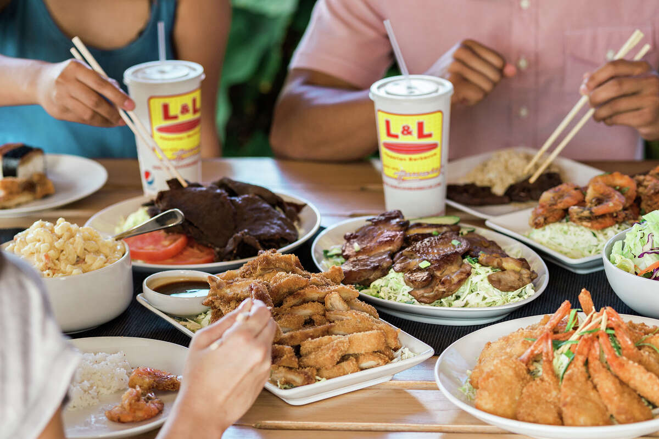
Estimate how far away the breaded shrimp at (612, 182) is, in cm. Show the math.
Opposite edges: (595, 176), (633, 201)
Real span parallel to the image plane ≈ 5.1 cm
Span in the image = √((633 - 595)² + (201 - 176)²) = 45 px
Focal length ≈ 1240 px
Distance = focal length · real span / span in the image = 1240 · 5.1 / 45 = 140.5 cm
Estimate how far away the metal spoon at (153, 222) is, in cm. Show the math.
Opposite edges: (112, 237), (183, 214)
Real span parallel to the image plane ≈ 8.2 cm
Span in the image = √((183 - 112)² + (237 - 214)²) = 75 px
Distance = focal length · real span / span in the image = 1240 · 8.2 / 75 = 135.6 cm
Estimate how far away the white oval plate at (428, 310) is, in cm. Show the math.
Opposite edges: (313, 261), (548, 281)
Real span parallel to the image plane ≈ 23.6 cm
Span in the image = √((548 - 313)² + (281 - 261)²) = 236 px
Distance = focal length · real span / span in the image = 1240 · 23.6 / 236 = 124.0 cm
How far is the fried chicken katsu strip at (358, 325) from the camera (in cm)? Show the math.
Opposite edges: (326, 316), (398, 334)
Real span parallel to the image plane ≈ 7.0 cm
Span in the image = √((398 - 326)² + (334 - 316)²) = 74 px
Distance = focal length · real span / span in the image = 1240 · 7.0 / 74 = 117.3 cm
